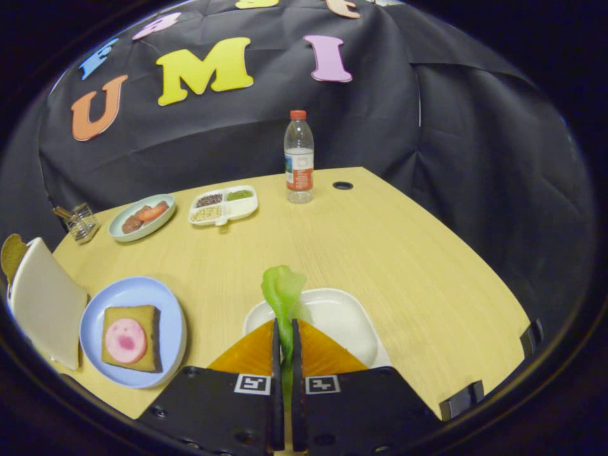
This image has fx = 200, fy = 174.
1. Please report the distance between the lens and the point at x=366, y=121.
About 73.0 cm.
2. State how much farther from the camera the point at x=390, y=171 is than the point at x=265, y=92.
About 28.5 cm.
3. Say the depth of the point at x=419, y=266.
About 29.4 cm.
